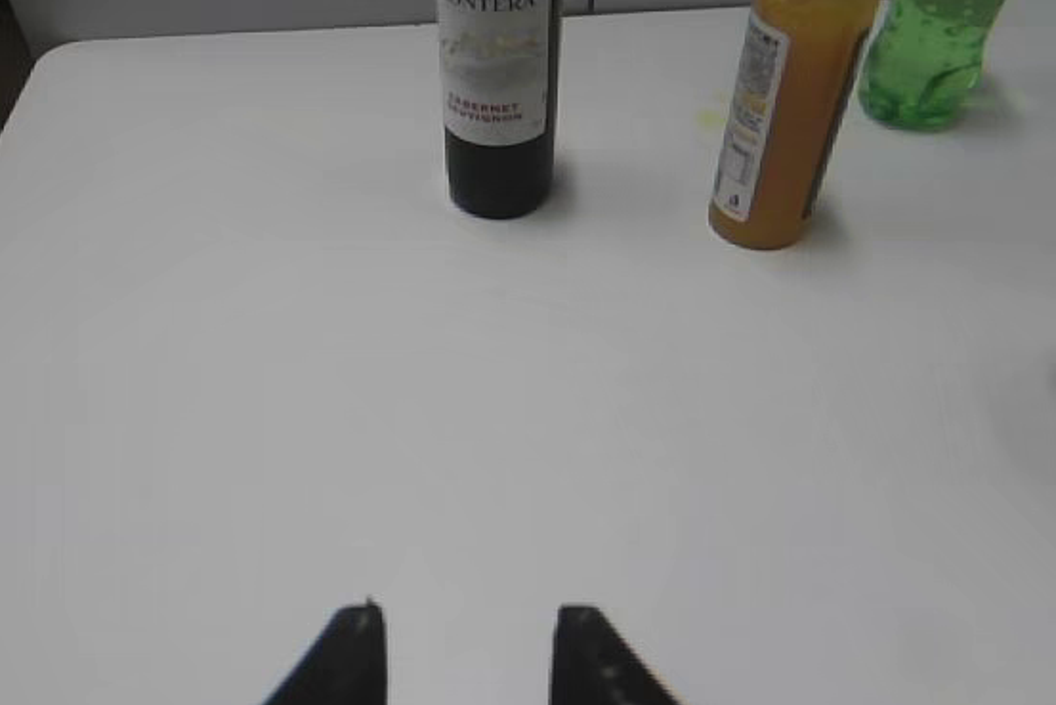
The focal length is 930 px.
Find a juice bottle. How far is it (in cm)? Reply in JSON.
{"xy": [802, 39], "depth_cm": 40.8}
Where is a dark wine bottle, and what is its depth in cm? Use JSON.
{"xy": [497, 39], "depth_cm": 43.4}
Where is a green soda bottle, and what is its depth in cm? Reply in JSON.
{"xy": [927, 58], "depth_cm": 51.4}
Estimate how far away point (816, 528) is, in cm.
38.5
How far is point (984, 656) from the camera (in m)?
0.346
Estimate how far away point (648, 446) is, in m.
0.419
